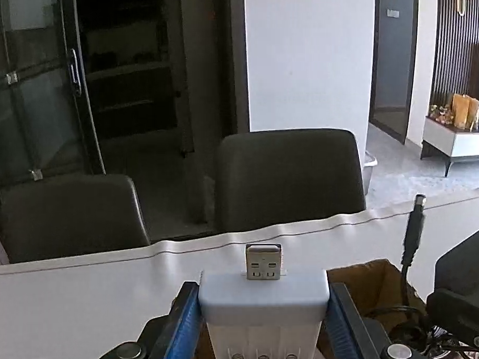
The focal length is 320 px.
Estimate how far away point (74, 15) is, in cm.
101.7
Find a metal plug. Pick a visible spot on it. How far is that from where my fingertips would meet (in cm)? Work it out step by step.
Where the fingertips would meet: at (262, 294), depth: about 13.1 cm
Metal plug: at (263, 261), depth: about 11.2 cm
Ahead = object depth - fingertip depth = 11.2 - 13.1 = -1.9 cm
Right of the fingertips: about 0.0 cm
Down from the fingertips: about -1.7 cm
Straight-line distance = sqrt(ahead^2 + right^2 + down^2) = sqrt((-1.9)^2 + 0.0^2 + (-1.7)^2) = 2.5 cm
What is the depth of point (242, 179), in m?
0.786
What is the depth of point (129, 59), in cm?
269.7
